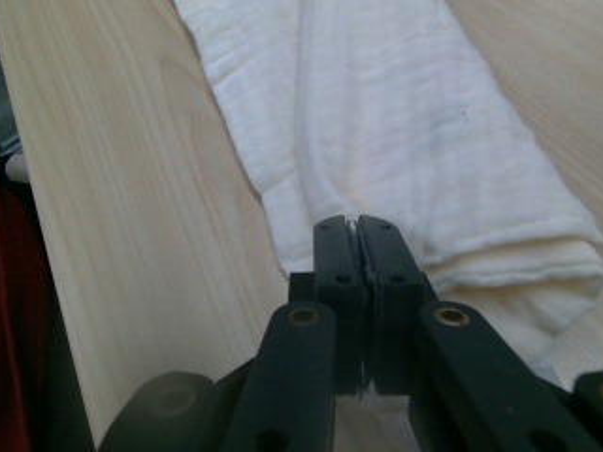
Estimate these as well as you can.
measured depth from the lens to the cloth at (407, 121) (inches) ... 4.9
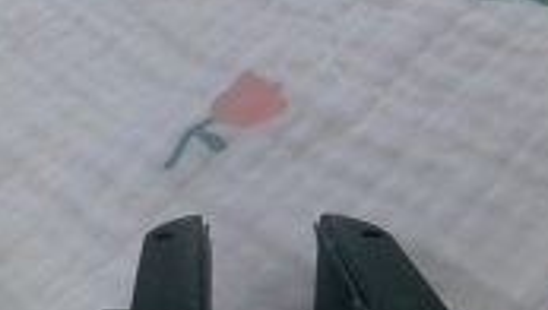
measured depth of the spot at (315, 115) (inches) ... 5.5
